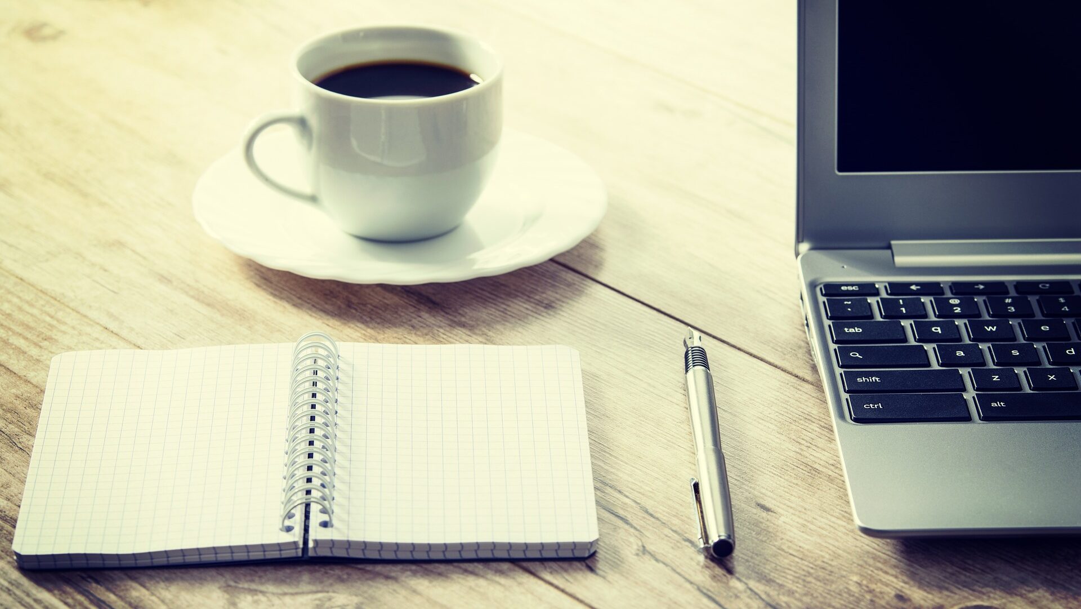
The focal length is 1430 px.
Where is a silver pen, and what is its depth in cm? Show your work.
Pixel: (707, 453)
Opposite edges: (689, 328), (720, 557)
Size in pixels = √((720 - 689)² + (557 - 328)²) = 231 px
True size ≈ 8.1 cm
Distance = focal length · true size / size in pixels = 1430 · 8.1 / 231 = 50.1 cm
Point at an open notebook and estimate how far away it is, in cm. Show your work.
Pixel: (311, 454)
Opposite edges: (34, 463), (587, 446)
Size in pixels = √((587 - 34)² + (463 - 446)²) = 553 px
True size ≈ 19.1 cm
Distance = focal length · true size / size in pixels = 1430 · 19.1 / 553 = 49.4 cm
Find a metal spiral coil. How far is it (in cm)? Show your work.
Pixel: (311, 432)
Opposite edges: (300, 525), (318, 332)
Size in pixels = √((318 - 300)² + (525 - 332)²) = 194 px
True size ≈ 6.7 cm
Distance = focal length · true size / size in pixels = 1430 · 6.7 / 194 = 49.4 cm
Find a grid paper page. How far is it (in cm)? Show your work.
Pixel: (460, 453)
Opposite edges: (338, 458), (588, 451)
Size in pixels = √((588 - 338)² + (458 - 451)²) = 250 px
True size ≈ 8.7 cm
Distance = focal length · true size / size in pixels = 1430 · 8.7 / 250 = 49.8 cm
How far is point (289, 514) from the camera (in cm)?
46.7
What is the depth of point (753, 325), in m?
0.58
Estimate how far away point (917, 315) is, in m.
0.54
